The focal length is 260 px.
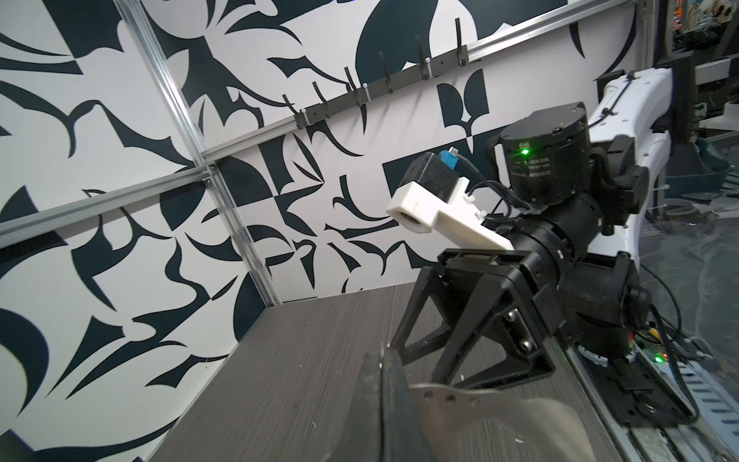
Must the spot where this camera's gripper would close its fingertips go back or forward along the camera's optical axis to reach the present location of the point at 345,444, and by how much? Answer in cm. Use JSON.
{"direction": "back", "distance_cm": 3.6}

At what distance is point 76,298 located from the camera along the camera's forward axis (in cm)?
44.3

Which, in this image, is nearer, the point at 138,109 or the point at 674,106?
the point at 674,106

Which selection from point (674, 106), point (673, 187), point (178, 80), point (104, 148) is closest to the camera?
point (674, 106)

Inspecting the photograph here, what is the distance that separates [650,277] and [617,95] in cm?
32.3

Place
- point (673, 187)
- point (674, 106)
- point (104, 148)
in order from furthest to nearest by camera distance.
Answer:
point (673, 187), point (104, 148), point (674, 106)

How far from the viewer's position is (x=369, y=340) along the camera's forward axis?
0.542 m

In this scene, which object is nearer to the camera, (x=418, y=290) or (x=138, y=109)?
(x=418, y=290)

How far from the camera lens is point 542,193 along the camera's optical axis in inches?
7.94

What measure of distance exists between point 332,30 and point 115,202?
547 mm

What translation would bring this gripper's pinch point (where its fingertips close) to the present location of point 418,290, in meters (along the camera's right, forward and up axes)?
(0.034, 0.119, -0.003)

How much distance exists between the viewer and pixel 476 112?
57.6 cm

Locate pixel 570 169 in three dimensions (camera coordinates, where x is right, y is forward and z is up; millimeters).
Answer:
(141, 189, 35)

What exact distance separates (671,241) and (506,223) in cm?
54.4

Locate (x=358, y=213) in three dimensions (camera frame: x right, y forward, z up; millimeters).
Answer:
(-57, 708, 19)

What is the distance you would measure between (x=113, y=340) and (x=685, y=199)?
1213 millimetres

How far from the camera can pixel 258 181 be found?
72.8 centimetres

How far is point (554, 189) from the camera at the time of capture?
0.197m

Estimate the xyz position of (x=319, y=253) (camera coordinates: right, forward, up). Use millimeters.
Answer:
(-179, 776, -92)

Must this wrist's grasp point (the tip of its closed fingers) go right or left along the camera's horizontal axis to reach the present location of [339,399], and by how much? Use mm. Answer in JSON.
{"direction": "left", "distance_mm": 67}

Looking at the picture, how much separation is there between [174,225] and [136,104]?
27.0 centimetres

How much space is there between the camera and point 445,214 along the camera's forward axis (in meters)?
0.174

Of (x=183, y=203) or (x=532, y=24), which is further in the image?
(x=183, y=203)

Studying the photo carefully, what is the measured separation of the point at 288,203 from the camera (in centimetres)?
73.4

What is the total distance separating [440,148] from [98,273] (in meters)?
0.725

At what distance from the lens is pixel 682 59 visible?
0.316 m

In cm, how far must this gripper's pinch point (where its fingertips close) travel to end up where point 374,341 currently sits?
47.4
